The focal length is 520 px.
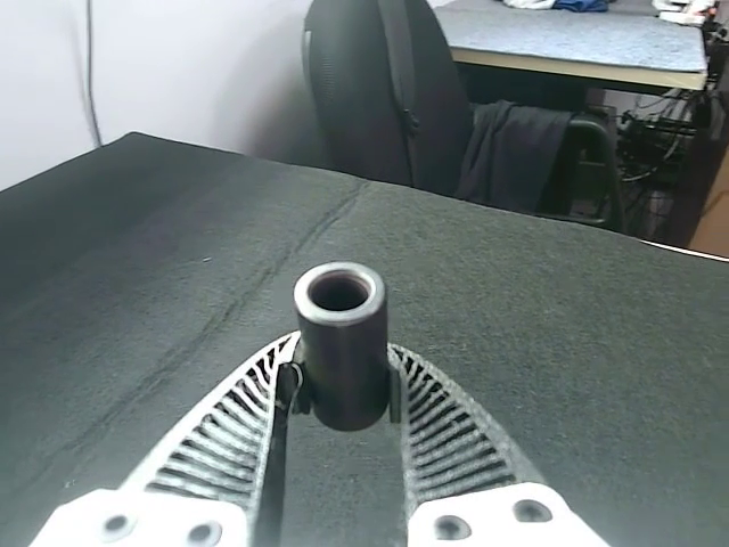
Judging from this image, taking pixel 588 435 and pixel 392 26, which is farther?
pixel 392 26

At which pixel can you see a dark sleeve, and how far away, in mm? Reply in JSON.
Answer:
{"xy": [340, 343], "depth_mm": 107}

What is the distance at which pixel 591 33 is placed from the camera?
3.352ft

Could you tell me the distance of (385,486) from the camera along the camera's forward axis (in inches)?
9.24

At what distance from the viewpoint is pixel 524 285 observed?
1.131 ft

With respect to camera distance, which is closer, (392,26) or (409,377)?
(409,377)

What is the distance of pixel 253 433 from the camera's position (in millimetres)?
96

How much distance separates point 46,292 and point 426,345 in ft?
0.854

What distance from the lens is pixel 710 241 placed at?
1.079 metres

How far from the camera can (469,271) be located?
35.8 centimetres

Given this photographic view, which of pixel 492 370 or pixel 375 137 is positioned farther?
pixel 375 137

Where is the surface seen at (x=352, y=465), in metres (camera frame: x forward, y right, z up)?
(0.241, -0.003, -0.093)

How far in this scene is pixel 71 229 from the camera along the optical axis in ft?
1.380

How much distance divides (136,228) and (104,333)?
12.5 centimetres

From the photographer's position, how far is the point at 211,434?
95 millimetres

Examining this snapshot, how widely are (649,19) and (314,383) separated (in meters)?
1.294

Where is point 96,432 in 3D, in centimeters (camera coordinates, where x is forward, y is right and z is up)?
(26.1, -13.2, -8.3)

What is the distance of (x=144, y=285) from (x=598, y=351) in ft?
0.962
